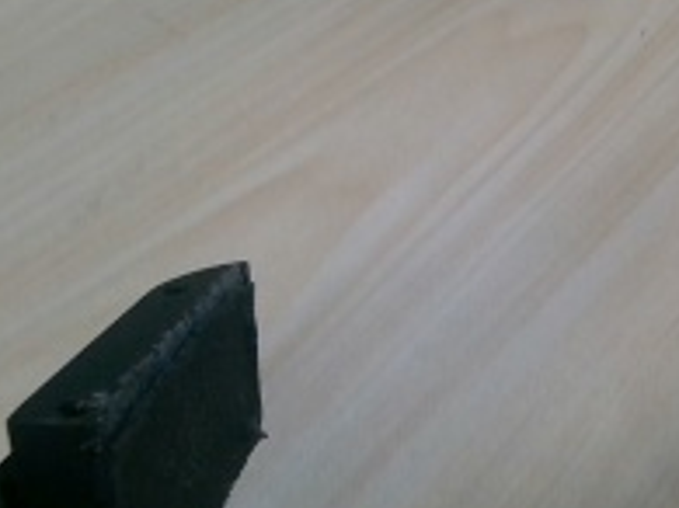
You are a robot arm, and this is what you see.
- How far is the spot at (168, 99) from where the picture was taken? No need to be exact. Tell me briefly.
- I'd estimate 212 mm.
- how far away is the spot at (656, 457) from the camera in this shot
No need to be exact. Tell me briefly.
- About 138 mm.
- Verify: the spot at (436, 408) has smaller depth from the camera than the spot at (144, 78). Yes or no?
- yes
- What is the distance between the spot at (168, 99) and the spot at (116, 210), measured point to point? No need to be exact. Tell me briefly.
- Somewhere around 37 mm.
